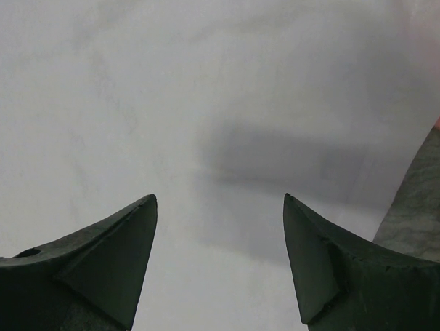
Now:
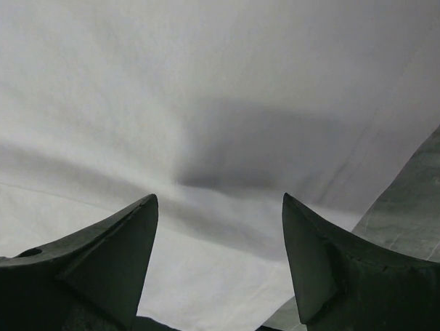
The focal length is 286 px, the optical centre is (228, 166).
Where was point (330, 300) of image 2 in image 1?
on the gripper
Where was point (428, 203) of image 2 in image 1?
out of view
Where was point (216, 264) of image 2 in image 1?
out of view
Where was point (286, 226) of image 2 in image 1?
on the gripper
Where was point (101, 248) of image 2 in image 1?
on the gripper
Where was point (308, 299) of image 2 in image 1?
on the gripper
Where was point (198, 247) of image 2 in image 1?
out of view
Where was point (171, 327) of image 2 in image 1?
out of view
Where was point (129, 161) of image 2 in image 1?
out of view
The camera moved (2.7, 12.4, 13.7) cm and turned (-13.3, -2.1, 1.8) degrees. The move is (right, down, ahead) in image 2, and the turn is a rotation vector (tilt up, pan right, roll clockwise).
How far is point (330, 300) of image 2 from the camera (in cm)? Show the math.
In image 1: it moves with the camera, so can't triangulate
Depth ≈ 7.5 cm
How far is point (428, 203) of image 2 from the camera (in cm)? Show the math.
In image 1: out of view, so can't triangulate
Depth ≈ 14.6 cm
